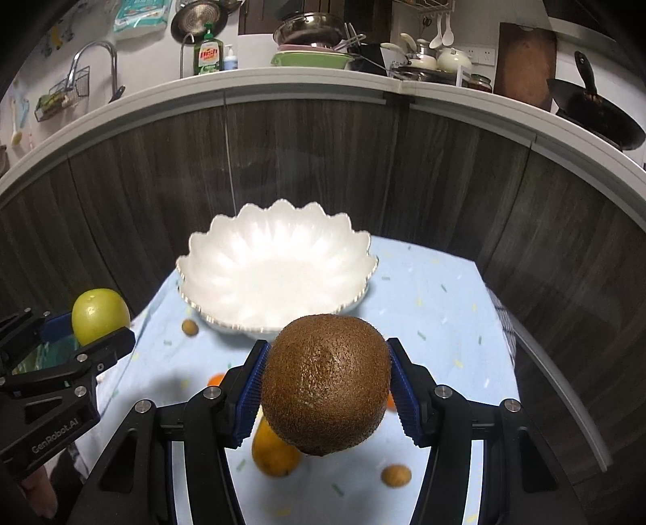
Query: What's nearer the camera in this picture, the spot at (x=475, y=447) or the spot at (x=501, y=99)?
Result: the spot at (x=475, y=447)
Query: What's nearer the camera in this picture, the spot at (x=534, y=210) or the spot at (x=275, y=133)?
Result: the spot at (x=534, y=210)
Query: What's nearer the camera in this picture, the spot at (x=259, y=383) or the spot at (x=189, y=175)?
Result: the spot at (x=259, y=383)
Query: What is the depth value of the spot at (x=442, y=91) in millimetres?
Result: 373 mm
